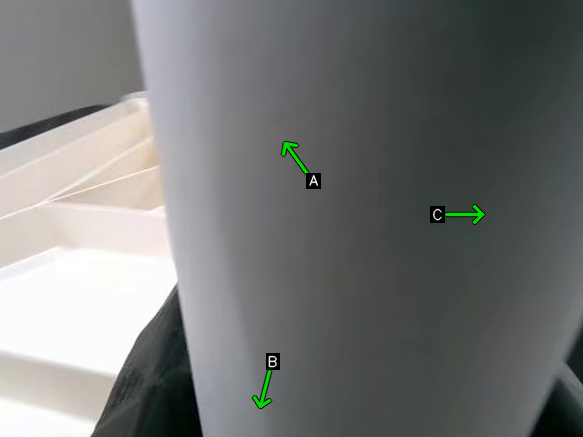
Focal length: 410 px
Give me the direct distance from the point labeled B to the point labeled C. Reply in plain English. 4.2 centimetres
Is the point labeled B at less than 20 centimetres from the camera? Yes
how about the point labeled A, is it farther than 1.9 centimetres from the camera Yes
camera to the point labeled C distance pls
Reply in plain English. 4.7 centimetres from the camera.
